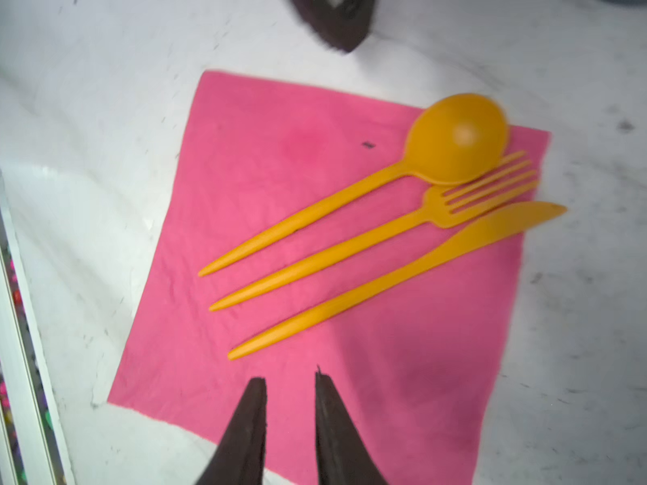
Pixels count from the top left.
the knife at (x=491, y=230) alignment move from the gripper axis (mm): 107 right / 26 up
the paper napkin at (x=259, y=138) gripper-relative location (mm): 14 left / 62 up / 111 forward
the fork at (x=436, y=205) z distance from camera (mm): 144
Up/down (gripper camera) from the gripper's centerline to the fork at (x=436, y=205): up
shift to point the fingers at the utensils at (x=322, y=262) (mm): 22 right / 7 up
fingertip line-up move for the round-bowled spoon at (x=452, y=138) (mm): 86 right / 66 up
